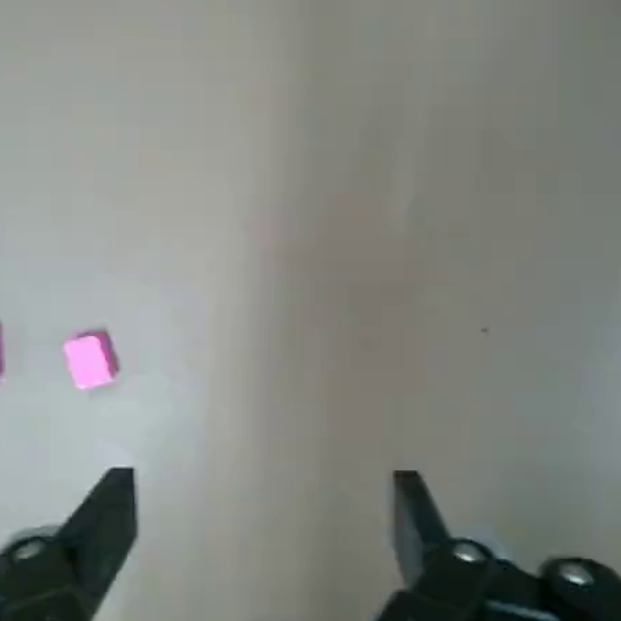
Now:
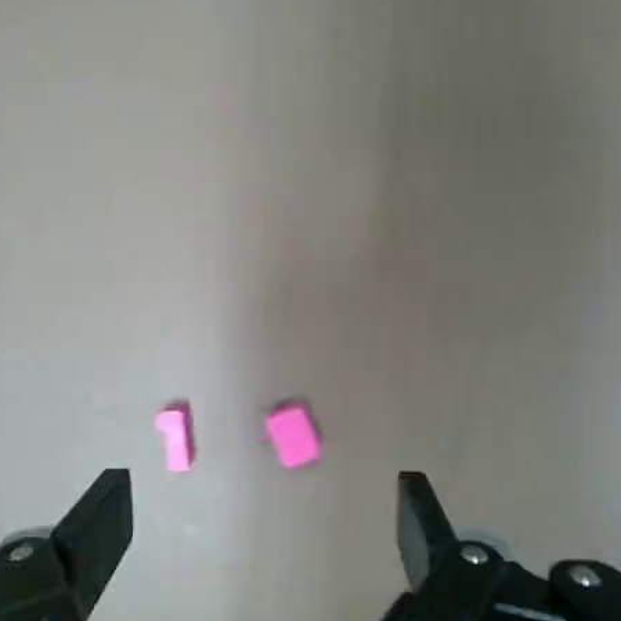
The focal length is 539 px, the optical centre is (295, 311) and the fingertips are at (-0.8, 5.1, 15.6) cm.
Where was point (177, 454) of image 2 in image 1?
out of view
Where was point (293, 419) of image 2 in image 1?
[88, 345]
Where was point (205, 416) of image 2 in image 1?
[12, 335]
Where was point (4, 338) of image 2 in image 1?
out of view
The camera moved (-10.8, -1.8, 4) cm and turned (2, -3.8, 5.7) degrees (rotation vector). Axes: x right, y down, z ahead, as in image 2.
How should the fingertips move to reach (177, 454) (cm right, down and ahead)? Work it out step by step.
Same point in image 1: out of view, so can't triangulate
Depth by eye ≈ 32.1 cm
Right of the camera = (x − centre x) × depth ÷ focal length = (177 − 295) × 32.1 ÷ 539 = -7.0 cm
Down from the camera = (y − centre y) × depth ÷ focal length = (454 − 311) × 32.1 ÷ 539 = 8.5 cm
Offset = (right, down, depth) − fingertips = (-7.0, 8.5, 32.1) − (-0.8, 5.1, 15.6) = (-6.2, 3.4, 16.5) cm
Between the fingers? no
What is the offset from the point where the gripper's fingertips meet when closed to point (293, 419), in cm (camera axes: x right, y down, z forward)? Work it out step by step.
Same point in image 1: (88, 345)
Lens distortion: small
Corrected for the turn = (88, 345) rotated by (-2, 3.8, -5.7) degrees = (133, 381)
Parallax in x = 133 − 293 = -160 px
Pixels from centre = 133 − 295 = -162 px
Depth = (focal length × move right − pixels from centre × move ahead) ÷ parallax = (539 × (-10.8) − (-162) × 4) ÷ (-160) = (-5821.2 − (-648)) ÷ (-160) = -5173.2 ÷ (-160) = 32.3 cm
Right of the camera = (x − centre x) × depth ÷ focal length = (293 − 295) × 32.3 ÷ 539 = -0.1 cm
Down from the camera = (y − centre y) × depth ÷ focal length = (419 − 311) × 32.3 ÷ 539 = 6.5 cm
Offset = (right, down, depth) − fingertips = (-0.1, 6.5, 32.3) − (-0.8, 5.1, 15.6) = (0.7, 1.4, 16.7) cm
Between the fingers? no
